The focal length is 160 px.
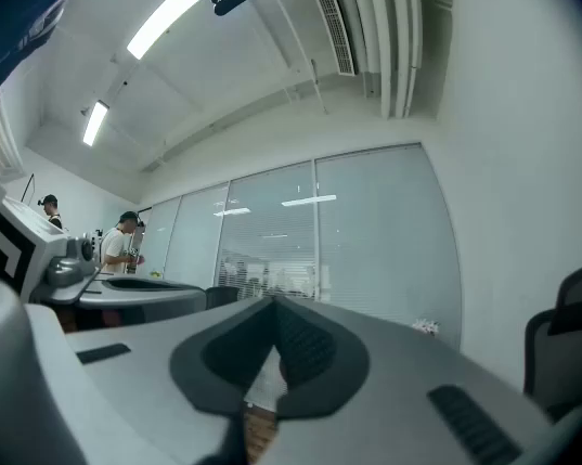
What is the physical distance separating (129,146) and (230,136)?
2404mm

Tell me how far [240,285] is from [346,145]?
1.70 meters

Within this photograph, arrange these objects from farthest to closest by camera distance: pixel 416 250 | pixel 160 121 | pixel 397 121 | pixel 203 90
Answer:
pixel 160 121, pixel 203 90, pixel 397 121, pixel 416 250

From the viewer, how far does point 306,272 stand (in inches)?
50.74

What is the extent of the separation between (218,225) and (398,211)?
1.79 m

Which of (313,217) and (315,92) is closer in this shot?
(313,217)

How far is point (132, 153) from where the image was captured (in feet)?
7.78

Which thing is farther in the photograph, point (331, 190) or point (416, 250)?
point (331, 190)

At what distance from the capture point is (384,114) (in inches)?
53.40

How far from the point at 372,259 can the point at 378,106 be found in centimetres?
166.8

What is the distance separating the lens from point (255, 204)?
166.8cm

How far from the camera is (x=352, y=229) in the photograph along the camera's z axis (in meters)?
1.25

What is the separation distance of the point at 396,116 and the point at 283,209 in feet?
5.11

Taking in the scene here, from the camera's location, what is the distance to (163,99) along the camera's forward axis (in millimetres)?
1516

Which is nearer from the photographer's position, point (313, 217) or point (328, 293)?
point (328, 293)

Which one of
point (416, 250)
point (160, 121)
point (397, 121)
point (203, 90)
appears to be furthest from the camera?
point (160, 121)

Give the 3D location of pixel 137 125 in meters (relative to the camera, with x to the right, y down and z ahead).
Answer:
(-2.699, -1.859, 1.775)

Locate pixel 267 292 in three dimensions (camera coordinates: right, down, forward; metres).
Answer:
(-0.198, 0.514, 1.360)

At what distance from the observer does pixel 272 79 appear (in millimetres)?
1542

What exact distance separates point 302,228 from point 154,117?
3016mm

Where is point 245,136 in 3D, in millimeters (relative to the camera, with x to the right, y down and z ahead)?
(-651, -1412, 2081)

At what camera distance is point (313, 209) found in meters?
1.42

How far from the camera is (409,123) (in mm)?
1257
